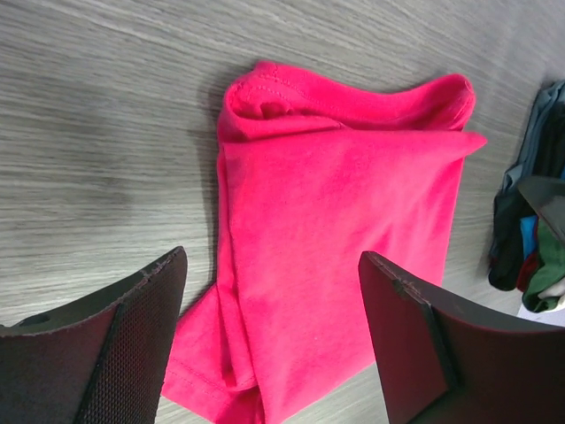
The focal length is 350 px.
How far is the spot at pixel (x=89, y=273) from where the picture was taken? 6.4 inches or so.
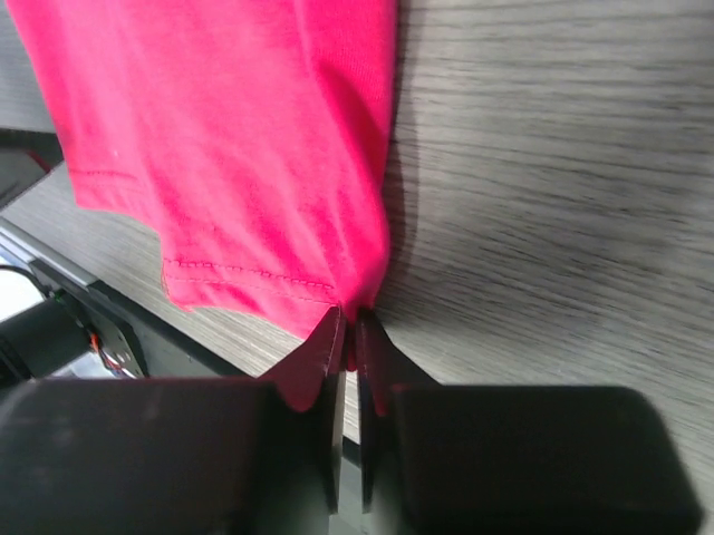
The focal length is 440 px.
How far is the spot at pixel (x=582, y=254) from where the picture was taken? 3.7 inches or so.
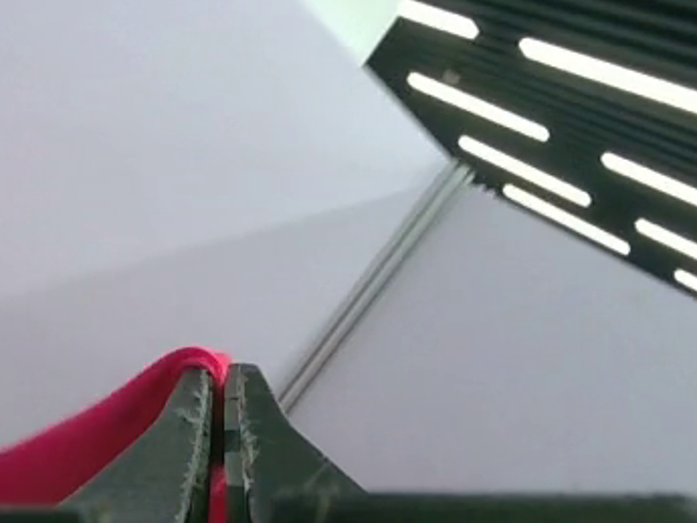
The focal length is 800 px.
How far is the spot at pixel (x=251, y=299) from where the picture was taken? 43.0 inches or so.
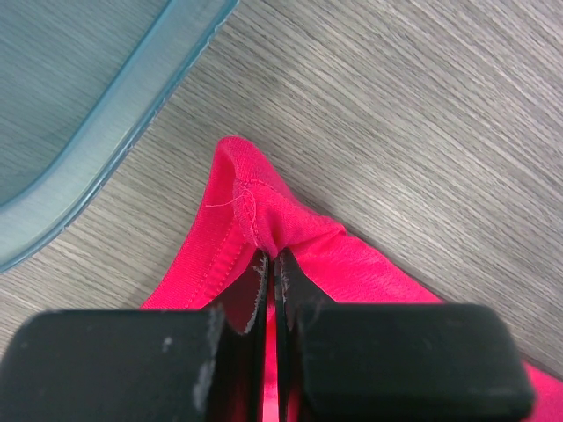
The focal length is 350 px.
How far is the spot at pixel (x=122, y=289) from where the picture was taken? 6.7 inches or so.
